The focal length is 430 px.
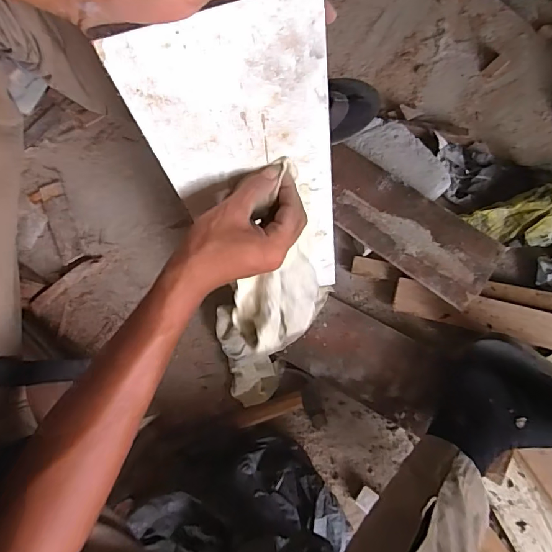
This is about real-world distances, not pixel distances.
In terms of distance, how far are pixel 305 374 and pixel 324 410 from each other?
6.3 centimetres

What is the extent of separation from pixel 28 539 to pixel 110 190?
22.87 inches

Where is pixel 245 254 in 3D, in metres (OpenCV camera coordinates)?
(-0.025, -0.019, 0.364)

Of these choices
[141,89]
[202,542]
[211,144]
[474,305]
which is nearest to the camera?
[141,89]

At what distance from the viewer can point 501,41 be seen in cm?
78.5

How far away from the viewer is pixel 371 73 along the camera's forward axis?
0.79m

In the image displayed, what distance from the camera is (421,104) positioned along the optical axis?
0.77 m

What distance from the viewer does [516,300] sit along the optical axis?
2.199 feet

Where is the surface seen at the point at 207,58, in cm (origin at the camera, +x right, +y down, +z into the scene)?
(-4.6, -14.8, 28.0)

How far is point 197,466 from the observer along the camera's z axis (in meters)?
0.66

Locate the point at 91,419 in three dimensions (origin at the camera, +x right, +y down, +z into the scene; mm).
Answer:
(-136, 104, 341)

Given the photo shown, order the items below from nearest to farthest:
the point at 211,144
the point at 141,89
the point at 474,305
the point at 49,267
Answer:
the point at 141,89 < the point at 211,144 < the point at 474,305 < the point at 49,267

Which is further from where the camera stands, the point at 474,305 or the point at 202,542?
the point at 474,305

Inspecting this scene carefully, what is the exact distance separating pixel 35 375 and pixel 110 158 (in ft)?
1.54

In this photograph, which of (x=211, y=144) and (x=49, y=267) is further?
(x=49, y=267)

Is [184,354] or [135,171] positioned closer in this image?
[184,354]

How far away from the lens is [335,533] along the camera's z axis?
62.5 cm

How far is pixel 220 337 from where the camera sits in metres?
0.68

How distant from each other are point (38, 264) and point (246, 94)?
0.59 m

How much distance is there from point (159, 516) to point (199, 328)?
25.3 centimetres

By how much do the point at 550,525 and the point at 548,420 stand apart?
0.19 m

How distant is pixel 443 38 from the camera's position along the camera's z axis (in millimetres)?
798

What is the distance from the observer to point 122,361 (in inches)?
13.91
